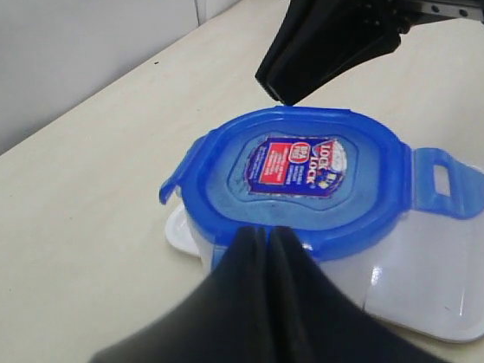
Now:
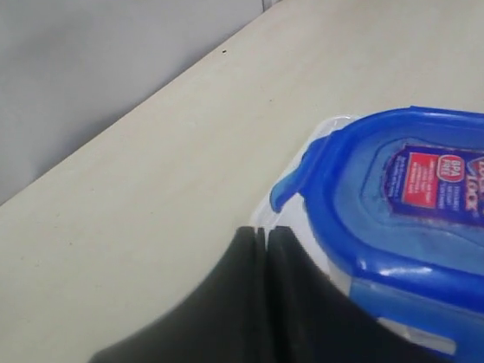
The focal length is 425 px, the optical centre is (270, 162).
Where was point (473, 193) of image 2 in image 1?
[313, 170]
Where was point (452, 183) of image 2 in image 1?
[299, 164]
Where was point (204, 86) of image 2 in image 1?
[136, 99]
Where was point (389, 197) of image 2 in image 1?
[249, 179]
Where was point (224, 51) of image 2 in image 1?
[156, 62]
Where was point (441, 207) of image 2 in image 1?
[288, 183]
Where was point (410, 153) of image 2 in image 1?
[271, 144]
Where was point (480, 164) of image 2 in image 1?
[321, 147]
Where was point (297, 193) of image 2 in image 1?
[176, 184]
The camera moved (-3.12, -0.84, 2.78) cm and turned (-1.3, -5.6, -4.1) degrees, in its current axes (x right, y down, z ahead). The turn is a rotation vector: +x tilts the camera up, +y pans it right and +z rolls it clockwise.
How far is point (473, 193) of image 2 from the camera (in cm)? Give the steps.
In image 1: (313, 170)
Lens distortion: small
With the camera's turn undone = (313, 170) rotated by (1.3, 5.6, 4.1) degrees = (355, 165)
Shift in x = 355 - 473 = -118 px
Pixels from centre = 355 - 270 = 85 px
Depth = (focal length * move right - pixels from centre * move ahead) / shift = (425 * (-3.12) - 85 * 2.78) / (-118) = (-1326 - 236.3) / (-118) = -1562.3 / (-118) = 13.2 cm
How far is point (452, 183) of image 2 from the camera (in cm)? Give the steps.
In image 1: (299, 164)
Lens distortion: small
With the camera's turn undone = (299, 164) rotated by (1.3, 5.6, 4.1) degrees = (341, 158)
Shift in x = 341 - 452 = -111 px
Pixels from centre = 341 - 270 = 71 px
Depth = (focal length * move right - pixels from centre * move ahead) / shift = (425 * (-3.12) - 71 * 2.78) / (-111) = (-1326 - 197.38) / (-111) = -1523.38 / (-111) = 13.7 cm
